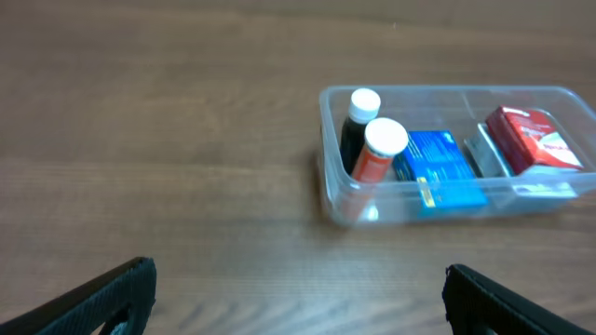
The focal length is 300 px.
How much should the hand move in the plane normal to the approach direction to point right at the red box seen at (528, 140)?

To line the gripper up with the red box seen at (528, 140) in its own frame, it should move 257 mm to the right and 47 mm down.

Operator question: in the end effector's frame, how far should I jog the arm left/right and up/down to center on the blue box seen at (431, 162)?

Move the gripper 157 mm to the right and 78 mm down.

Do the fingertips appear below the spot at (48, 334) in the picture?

No.

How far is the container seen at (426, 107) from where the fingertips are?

I estimate 328 mm.

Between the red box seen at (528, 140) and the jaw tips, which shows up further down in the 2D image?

In the 2D image, the jaw tips appear further down.

